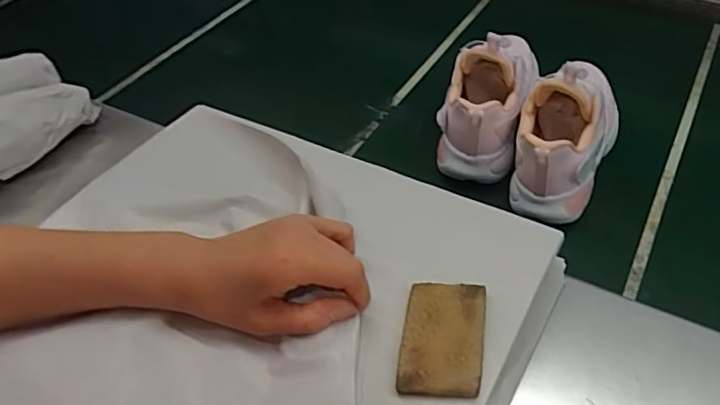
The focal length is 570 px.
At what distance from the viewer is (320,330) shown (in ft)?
1.183

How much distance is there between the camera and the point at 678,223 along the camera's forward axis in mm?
892

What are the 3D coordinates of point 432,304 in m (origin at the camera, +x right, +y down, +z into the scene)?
(0.048, 0.066, 0.370)

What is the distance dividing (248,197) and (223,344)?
0.389 ft

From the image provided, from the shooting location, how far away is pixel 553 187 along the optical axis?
0.475m

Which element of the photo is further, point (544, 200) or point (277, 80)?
point (277, 80)

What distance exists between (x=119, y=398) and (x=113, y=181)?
0.182 metres

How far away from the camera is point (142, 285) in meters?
0.390

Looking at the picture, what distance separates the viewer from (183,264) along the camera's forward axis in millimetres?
381

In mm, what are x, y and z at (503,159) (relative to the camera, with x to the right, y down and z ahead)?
(143, -43, 545)

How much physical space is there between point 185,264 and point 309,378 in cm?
10.5

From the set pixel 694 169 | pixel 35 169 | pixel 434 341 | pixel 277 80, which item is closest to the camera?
pixel 434 341

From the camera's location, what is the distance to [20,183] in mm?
621

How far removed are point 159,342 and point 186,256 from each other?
5.8cm

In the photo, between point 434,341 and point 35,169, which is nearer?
point 434,341

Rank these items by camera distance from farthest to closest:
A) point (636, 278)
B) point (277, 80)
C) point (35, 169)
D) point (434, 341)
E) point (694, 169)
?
point (277, 80), point (694, 169), point (35, 169), point (636, 278), point (434, 341)

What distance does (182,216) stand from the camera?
0.465m

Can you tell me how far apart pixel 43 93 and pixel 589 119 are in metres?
0.527

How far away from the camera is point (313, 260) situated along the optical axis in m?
0.353

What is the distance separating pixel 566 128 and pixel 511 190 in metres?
0.083

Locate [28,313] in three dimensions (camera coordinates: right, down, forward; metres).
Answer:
(-0.197, 0.067, 0.402)

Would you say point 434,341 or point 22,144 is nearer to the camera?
point 434,341

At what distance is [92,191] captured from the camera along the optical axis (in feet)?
1.565
